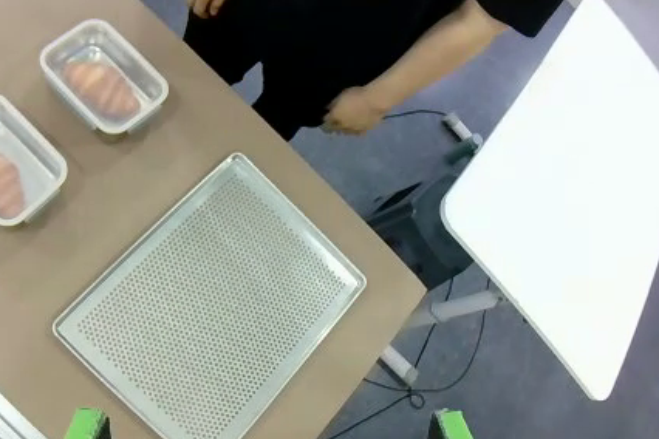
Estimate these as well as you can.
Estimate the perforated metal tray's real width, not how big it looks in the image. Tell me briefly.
roughly 40.5 centimeters
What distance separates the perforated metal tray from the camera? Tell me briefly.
82.7 centimeters.
